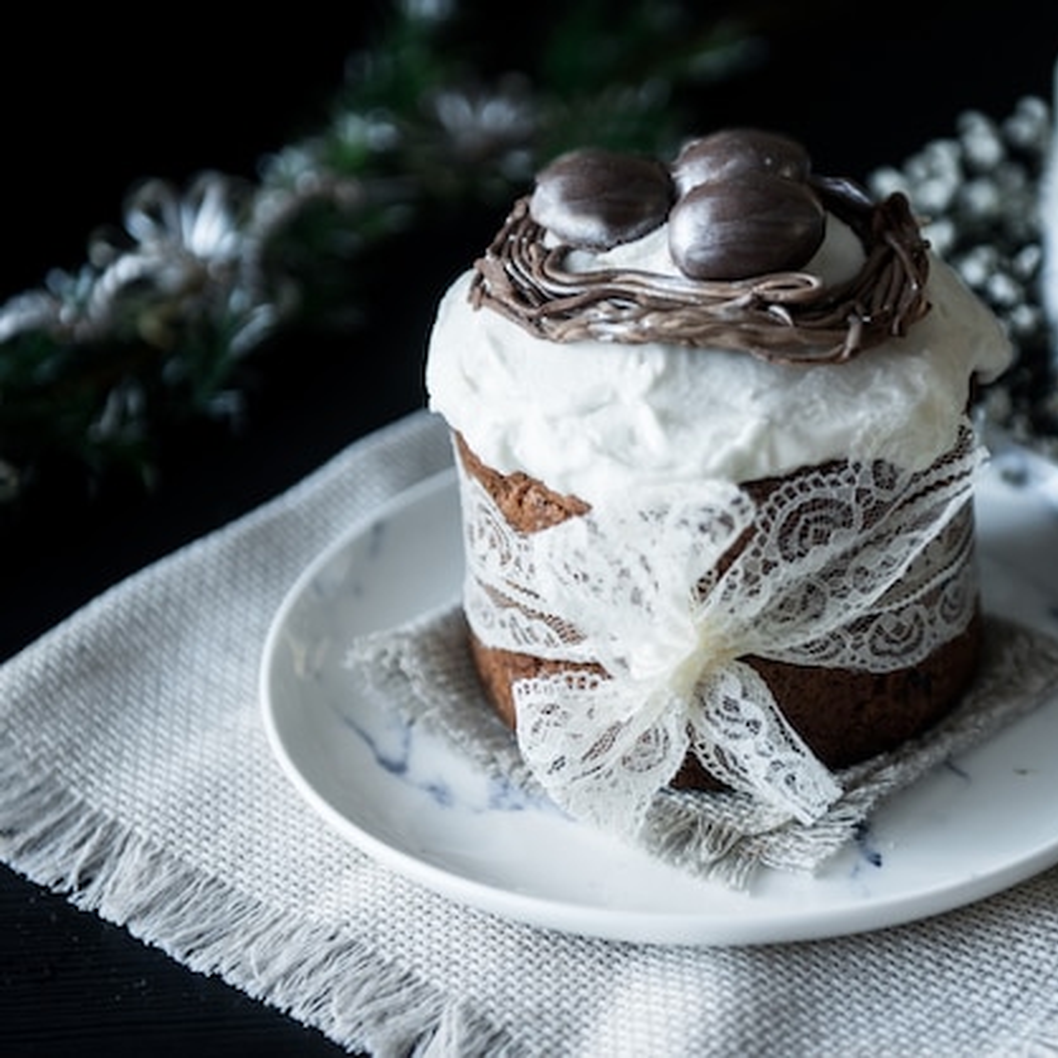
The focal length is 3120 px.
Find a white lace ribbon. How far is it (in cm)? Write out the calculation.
Pixel: (709, 621)
Edge pixels: (512, 692), (968, 540)
Size in pixels = sqrt((968 - 512)**2 + (692 - 540)**2) = 481 px
Physical size ~ 9.8 cm
Depth = focal length * physical size / size in pixels = 3120 * 9.8 / 481 = 63.6 cm
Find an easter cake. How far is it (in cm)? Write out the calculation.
Pixel: (715, 474)
Edge pixels: (699, 140), (725, 788)
Size in pixels = sqrt((725 - 699)**2 + (788 - 140)**2) = 649 px
Physical size ~ 13.2 cm
Depth = focal length * physical size / size in pixels = 3120 * 13.2 / 649 = 63.5 cm
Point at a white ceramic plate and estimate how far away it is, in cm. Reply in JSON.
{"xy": [656, 899], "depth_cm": 62.4}
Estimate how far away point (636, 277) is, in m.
0.635
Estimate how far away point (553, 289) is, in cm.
63.9
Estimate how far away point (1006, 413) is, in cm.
79.2
